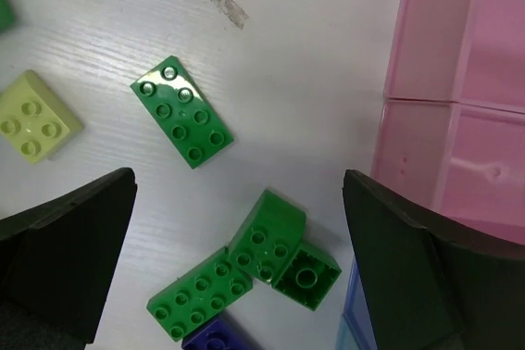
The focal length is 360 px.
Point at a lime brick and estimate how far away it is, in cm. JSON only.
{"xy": [26, 113], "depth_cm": 20.3}
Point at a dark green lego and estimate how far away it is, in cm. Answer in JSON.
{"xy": [166, 90], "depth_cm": 21.7}
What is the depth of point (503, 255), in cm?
6.4
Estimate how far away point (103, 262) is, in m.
0.119
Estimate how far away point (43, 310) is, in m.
0.086
